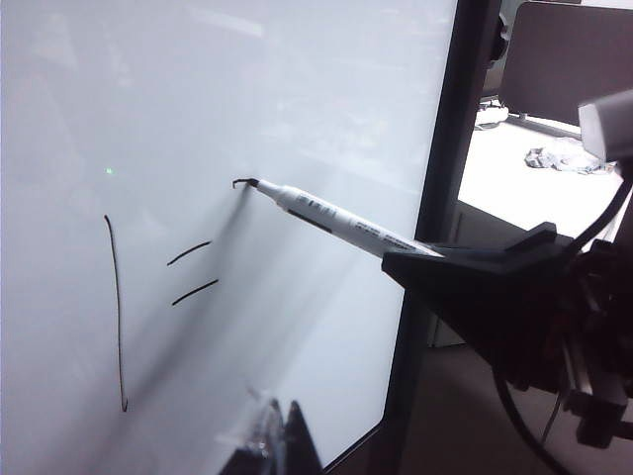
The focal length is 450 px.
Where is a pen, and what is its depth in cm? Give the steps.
Location: (336, 219)
Opposite edges: (239, 179), (404, 252)
Span in the image = sqrt((404 - 239)^2 + (252 - 179)^2) = 180 px
Actual span: about 10.3 cm
Distance = focal length * actual span / span in the image = 450 * 10.3 / 180 = 25.8 cm
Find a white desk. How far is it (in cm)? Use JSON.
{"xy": [534, 178], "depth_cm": 104.6}
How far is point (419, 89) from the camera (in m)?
0.339
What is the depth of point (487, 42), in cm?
34.2
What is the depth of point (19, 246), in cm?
19.2
